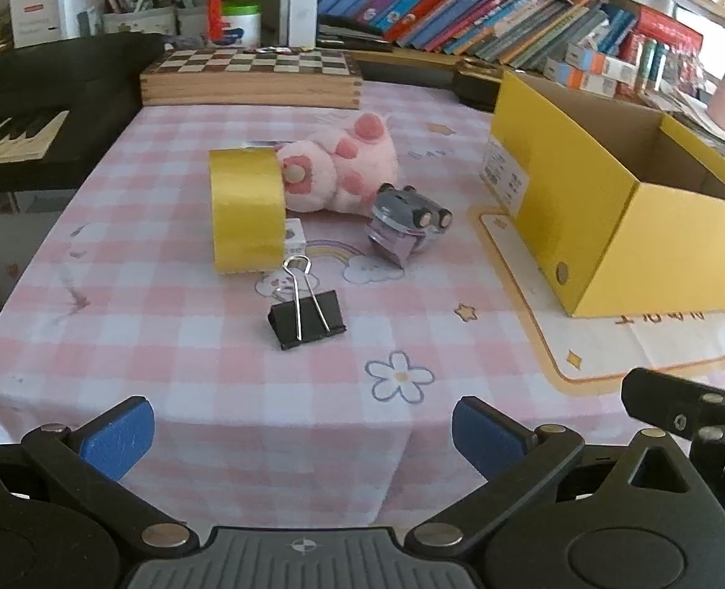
Prompt: How much distance separates the camera from the pink plush pig at (340, 168), in centimeters? Leave out the unit.
Response: 34.2

Prompt: Give me the range from the camera to the wooden chessboard box at (250, 76). (Unit: centimeters) Leave out the unit.
Response: 52.4

Prompt: Okay, the surface at (501, 196) versus the open yellow cardboard box at (622, 205): which one's closer to the camera?
Response: open yellow cardboard box at (622, 205)

Prompt: Report the depth value at the black binder clip at (306, 312). (Unit: centimeters) Leave out the unit.
Response: 27.6

Prompt: Measure the wooden chessboard box at (250, 76) to the pink plush pig at (340, 168), straight line. (Unit: centimeters) Leave out the unit.
Response: 28.1

